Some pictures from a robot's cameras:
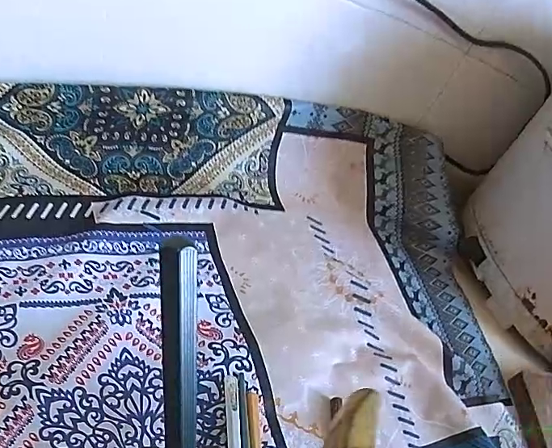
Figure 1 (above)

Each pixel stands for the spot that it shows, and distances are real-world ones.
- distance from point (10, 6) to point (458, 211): 46.0 cm
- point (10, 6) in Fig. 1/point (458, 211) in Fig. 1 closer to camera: Point (10, 6) in Fig. 1
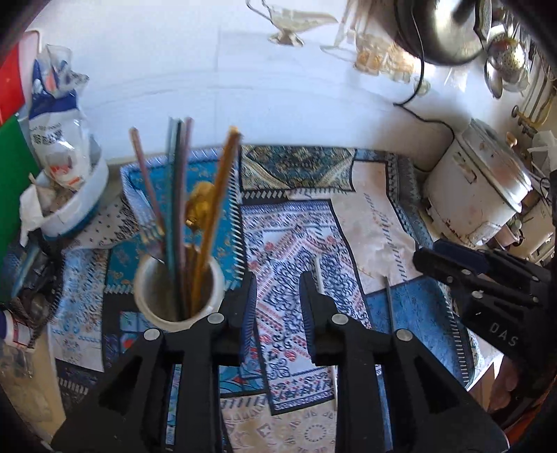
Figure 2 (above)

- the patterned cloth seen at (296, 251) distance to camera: 33.6 cm
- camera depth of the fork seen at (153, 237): 19.0 cm
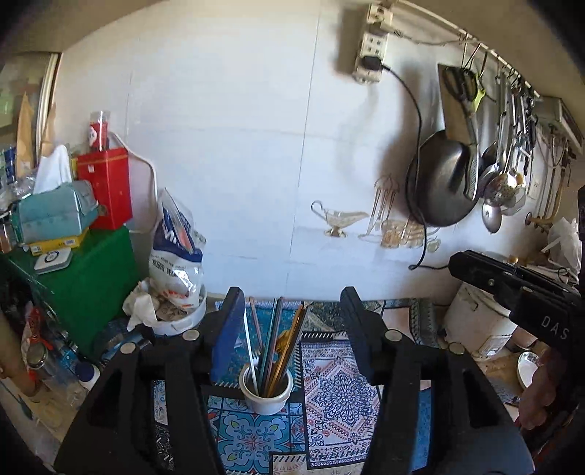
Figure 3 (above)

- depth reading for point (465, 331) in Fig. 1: 42.4 cm
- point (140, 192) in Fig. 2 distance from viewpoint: 32.9 cm
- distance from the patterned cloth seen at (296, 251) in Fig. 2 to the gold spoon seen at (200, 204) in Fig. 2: 18.6 cm
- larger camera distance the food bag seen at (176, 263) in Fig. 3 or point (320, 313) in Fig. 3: Point (320, 313) in Fig. 3
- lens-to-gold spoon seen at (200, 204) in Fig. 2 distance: 19.4 cm
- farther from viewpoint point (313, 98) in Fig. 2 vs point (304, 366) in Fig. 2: Point (313, 98) in Fig. 2
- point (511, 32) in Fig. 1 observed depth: 42.6 cm
